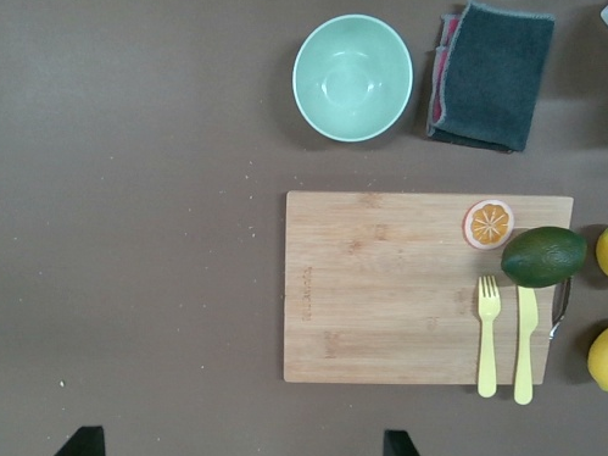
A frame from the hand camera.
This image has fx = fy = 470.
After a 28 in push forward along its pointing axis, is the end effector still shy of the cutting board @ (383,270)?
no
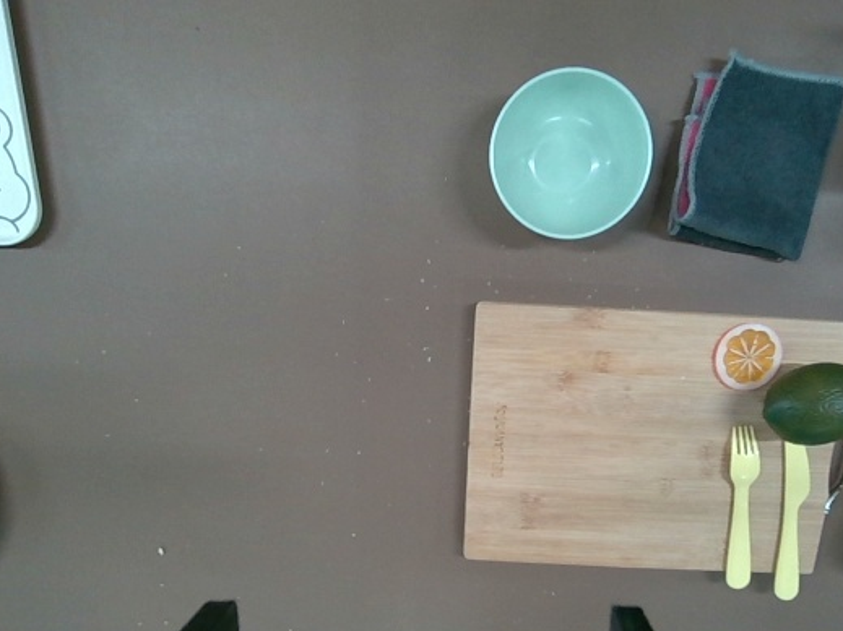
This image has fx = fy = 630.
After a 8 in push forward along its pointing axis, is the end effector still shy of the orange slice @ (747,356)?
yes
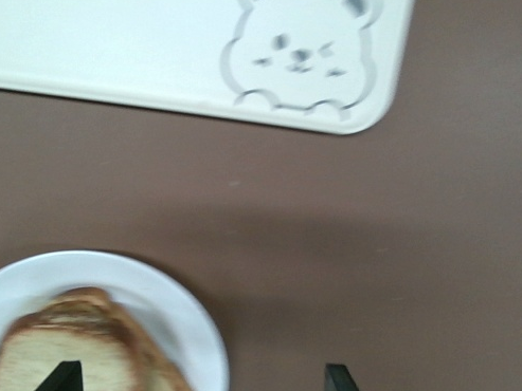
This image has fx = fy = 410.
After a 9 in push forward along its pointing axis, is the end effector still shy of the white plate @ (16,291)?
no
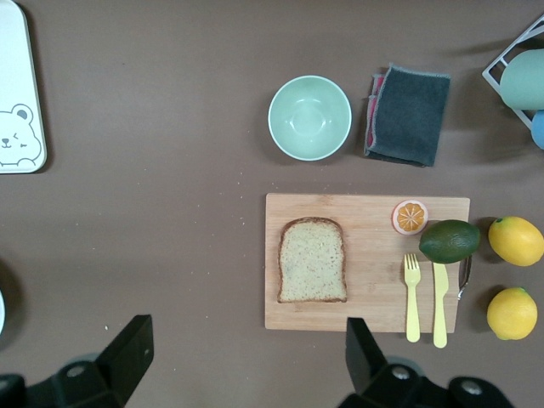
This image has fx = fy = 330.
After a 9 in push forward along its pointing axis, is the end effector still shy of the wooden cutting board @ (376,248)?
yes
